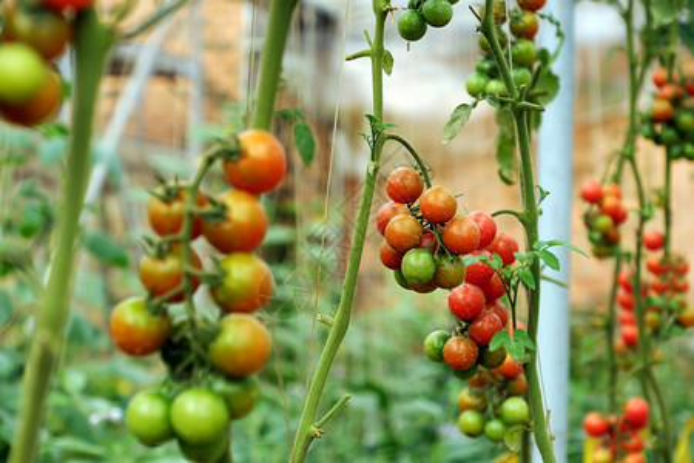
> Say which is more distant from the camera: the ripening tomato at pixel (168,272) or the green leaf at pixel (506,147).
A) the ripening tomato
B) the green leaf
B)
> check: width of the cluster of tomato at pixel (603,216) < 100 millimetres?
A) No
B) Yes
B)
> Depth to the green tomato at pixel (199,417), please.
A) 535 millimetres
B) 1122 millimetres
A)
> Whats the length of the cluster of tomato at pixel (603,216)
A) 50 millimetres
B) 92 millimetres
B)
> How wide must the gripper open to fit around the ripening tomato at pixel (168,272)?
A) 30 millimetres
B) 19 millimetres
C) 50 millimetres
A)
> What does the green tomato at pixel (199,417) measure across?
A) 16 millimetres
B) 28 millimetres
B)
